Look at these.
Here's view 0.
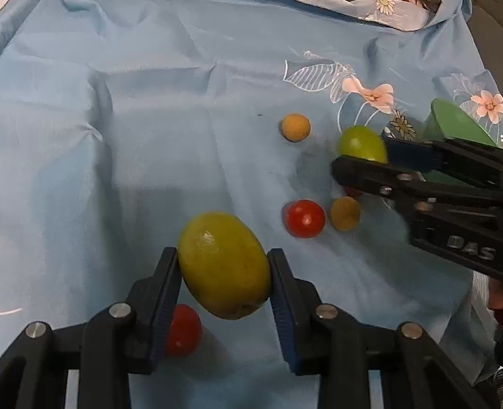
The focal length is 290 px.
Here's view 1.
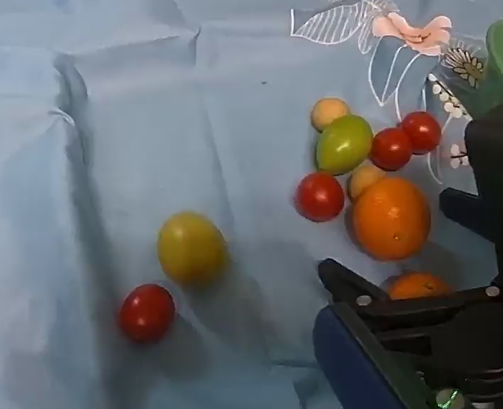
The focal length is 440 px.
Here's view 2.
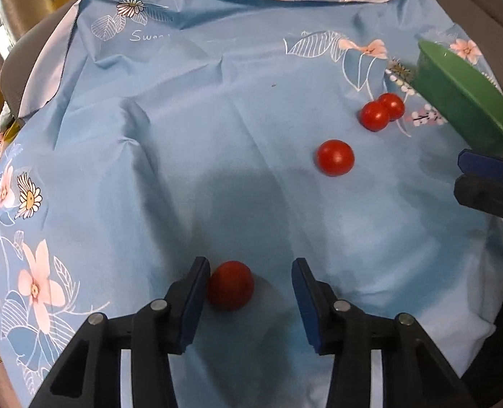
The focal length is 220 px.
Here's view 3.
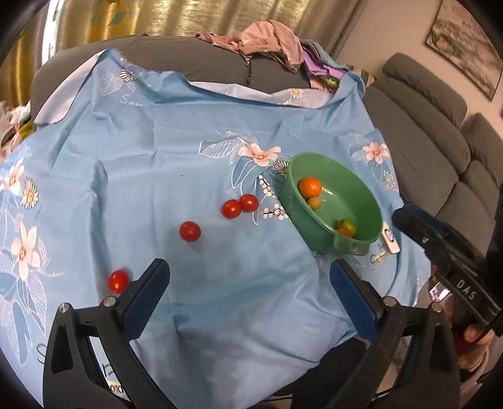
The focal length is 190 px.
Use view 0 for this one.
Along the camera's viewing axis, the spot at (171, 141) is twenty-two centimetres out.
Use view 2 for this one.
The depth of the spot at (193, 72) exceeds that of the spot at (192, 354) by nine centimetres.
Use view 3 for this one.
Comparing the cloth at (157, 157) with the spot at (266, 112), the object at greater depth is the spot at (266, 112).
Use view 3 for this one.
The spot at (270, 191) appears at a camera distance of thirty-two centimetres.
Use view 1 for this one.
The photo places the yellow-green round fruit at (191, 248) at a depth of twenty-one centimetres.
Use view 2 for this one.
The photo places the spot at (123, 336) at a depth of six centimetres.
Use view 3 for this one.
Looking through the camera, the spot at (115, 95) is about thirty-six centimetres away.
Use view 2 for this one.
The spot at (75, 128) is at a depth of eighteen centimetres.
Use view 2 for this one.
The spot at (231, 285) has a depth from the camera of eleven centimetres.
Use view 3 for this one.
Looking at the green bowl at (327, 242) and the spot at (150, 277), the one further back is the green bowl at (327, 242).
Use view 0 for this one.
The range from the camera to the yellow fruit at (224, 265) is ten centimetres.
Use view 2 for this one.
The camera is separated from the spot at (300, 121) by nineteen centimetres.
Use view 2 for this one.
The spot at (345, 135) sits eighteen centimetres from the camera.
